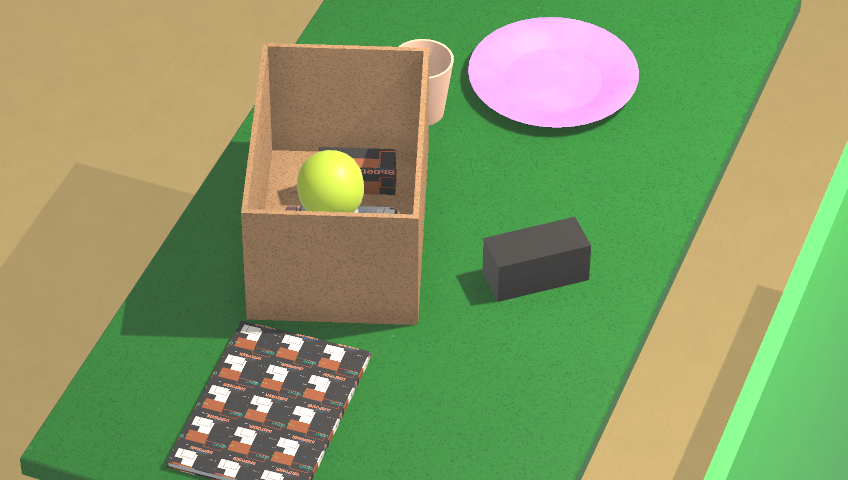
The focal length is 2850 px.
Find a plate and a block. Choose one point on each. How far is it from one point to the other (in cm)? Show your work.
Plate: pixel (553, 72), depth ≈ 364.1 cm
Block: pixel (536, 259), depth ≈ 331.8 cm
Offset in the image plane ≈ 24.0 cm
Depth offset = 364.1 - 331.8 = 32.3 cm
Straight-line distance = √(offset in the image plane² + depth offset²) = √(24.0² + 32.3²) = 40.2 cm
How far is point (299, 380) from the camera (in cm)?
323.7
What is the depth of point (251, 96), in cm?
492.5
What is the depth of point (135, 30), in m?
5.054
